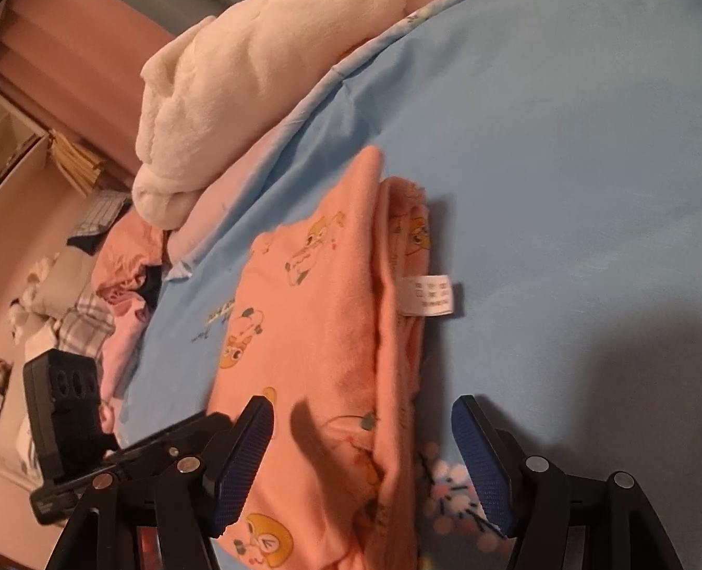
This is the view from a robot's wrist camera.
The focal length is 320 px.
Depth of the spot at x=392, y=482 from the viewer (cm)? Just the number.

9

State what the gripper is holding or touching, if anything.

Nothing; its jaws are open

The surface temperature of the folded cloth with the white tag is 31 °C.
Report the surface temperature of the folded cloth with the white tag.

31 °C

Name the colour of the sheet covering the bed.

Blue

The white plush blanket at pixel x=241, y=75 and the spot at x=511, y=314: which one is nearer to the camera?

spot at x=511, y=314

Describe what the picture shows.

An open black gripper is over a bed with a folded orange cartoon-print cloth on a blue sheet, a rolled white plush blanket behind it, and a pile of clothes off to the left.

